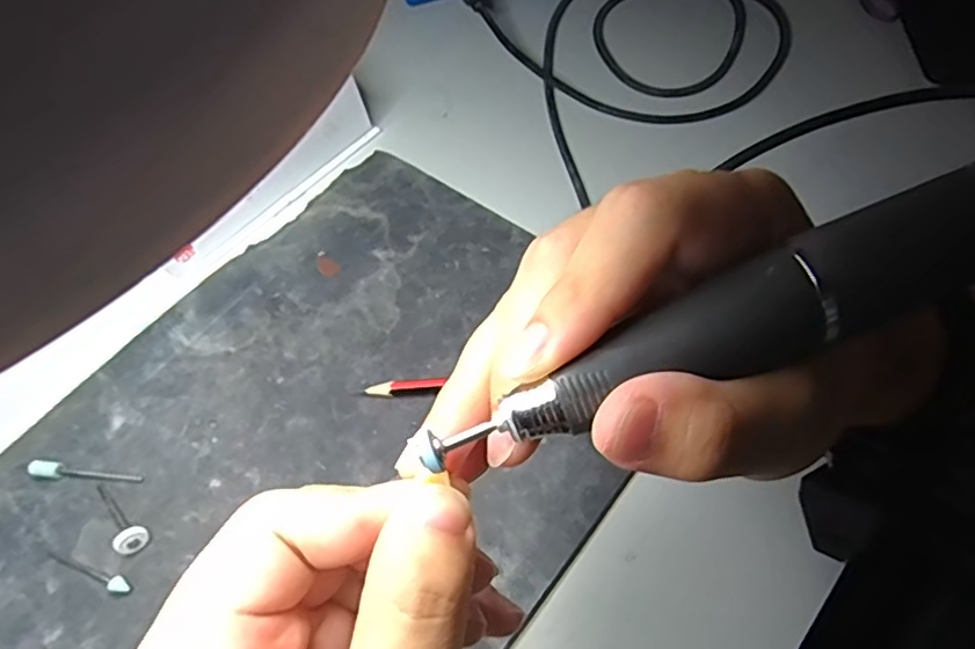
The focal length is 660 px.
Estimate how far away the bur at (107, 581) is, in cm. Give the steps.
Opposite edges: (48, 556), (130, 584)
True size ≈ 3.7 cm
Size in pixels = sqrt((130 - 48)^2 + (584 - 556)^2) = 87 px
Distance from the camera = focal length * true size / size in pixels = 660 * 3.7 / 87 = 28.1 cm
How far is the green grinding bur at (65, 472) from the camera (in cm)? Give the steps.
Opposite edges: (26, 470), (143, 477)
True size ≈ 5.3 cm
Size in pixels = sqrt((143 - 26)^2 + (477 - 470)^2) = 117 px
Distance from the camera = focal length * true size / size in pixels = 660 * 5.3 / 117 = 29.9 cm
